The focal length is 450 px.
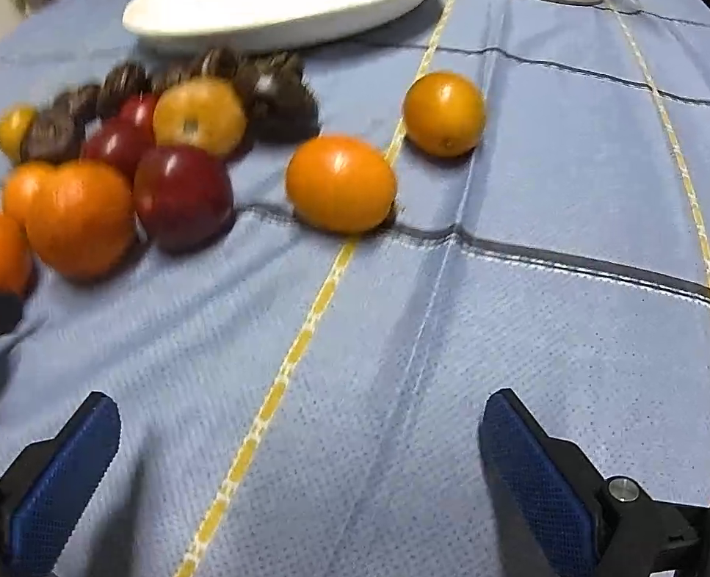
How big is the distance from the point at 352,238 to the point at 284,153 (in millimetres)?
62

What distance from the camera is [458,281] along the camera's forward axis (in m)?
0.153

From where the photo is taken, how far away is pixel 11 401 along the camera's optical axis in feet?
0.435

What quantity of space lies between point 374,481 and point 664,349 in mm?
107

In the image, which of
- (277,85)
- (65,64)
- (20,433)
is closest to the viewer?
(20,433)

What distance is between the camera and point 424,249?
0.162m

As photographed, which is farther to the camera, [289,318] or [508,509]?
[289,318]

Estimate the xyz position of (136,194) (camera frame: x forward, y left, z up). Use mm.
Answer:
(153, 81, 35)

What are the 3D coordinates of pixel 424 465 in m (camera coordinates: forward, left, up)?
(0.119, -0.020, -0.049)

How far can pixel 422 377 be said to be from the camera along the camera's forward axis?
0.441 feet

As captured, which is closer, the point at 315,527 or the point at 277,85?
the point at 315,527

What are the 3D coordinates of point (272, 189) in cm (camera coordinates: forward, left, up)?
(18.7, 3.5, 4.2)

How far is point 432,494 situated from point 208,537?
2.49 inches

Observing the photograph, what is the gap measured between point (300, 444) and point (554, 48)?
28.5 centimetres

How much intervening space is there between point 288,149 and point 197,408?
0.411ft

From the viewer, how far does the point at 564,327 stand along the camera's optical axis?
0.457 ft

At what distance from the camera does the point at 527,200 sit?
0.173m

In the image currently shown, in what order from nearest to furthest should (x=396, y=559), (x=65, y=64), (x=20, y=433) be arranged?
1. (x=396, y=559)
2. (x=20, y=433)
3. (x=65, y=64)

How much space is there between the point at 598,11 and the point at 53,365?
1.501 ft

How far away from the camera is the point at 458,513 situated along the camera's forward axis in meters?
0.110

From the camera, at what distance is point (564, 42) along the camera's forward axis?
0.847 feet

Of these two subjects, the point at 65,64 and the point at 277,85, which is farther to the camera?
the point at 65,64

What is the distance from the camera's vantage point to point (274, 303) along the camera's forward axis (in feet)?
0.503
